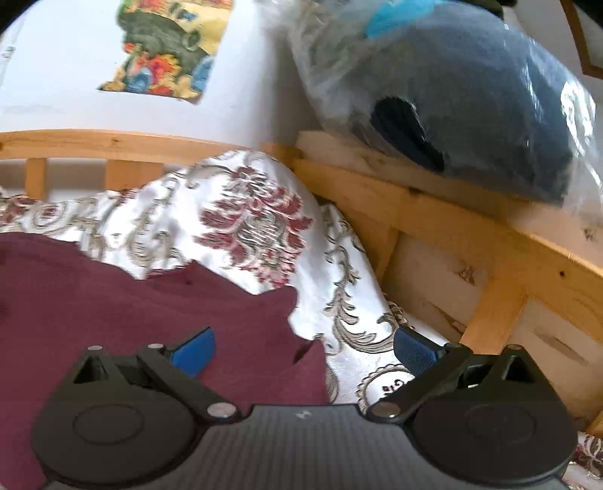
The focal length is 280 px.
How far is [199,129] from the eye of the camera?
53.3cm

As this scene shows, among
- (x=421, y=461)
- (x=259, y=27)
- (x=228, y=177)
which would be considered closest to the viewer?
(x=421, y=461)

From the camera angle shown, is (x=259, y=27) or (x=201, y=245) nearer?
(x=201, y=245)

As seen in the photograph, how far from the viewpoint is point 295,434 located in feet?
0.16

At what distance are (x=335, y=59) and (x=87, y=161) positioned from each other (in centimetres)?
47.9

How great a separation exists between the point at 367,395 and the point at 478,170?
8.15 inches

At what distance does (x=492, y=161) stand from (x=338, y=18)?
0.33 metres

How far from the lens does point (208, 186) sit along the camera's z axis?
38.5 centimetres

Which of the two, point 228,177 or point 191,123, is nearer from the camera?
point 228,177

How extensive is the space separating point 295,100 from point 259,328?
581 mm

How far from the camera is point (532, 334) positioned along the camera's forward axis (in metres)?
0.20

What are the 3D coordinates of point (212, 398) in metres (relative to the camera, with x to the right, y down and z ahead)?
(-0.023, 0.035, 0.060)

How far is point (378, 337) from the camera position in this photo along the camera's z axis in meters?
0.25

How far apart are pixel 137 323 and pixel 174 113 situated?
1.558 ft

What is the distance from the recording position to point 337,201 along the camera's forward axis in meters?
0.43

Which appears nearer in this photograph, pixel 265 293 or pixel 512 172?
pixel 512 172

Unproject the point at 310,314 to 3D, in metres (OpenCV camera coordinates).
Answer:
(0.006, 0.061, 0.299)

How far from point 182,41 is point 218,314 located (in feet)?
1.89

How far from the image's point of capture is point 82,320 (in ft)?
0.65

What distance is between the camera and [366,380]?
0.21 meters

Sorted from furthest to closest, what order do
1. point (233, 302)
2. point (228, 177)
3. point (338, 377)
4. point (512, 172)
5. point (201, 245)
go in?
1. point (228, 177)
2. point (201, 245)
3. point (233, 302)
4. point (338, 377)
5. point (512, 172)

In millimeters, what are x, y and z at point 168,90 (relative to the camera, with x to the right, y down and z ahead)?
(-287, -353, 461)

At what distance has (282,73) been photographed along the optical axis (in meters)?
0.56
